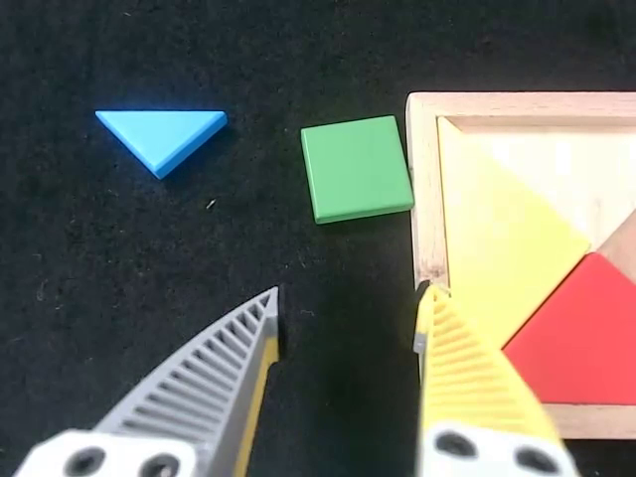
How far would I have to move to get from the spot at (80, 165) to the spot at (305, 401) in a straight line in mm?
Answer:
about 117 mm
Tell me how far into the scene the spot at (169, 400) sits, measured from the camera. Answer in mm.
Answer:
about 89 mm
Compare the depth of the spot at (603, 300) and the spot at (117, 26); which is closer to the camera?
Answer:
the spot at (603, 300)
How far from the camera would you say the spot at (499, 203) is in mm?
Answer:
about 159 mm
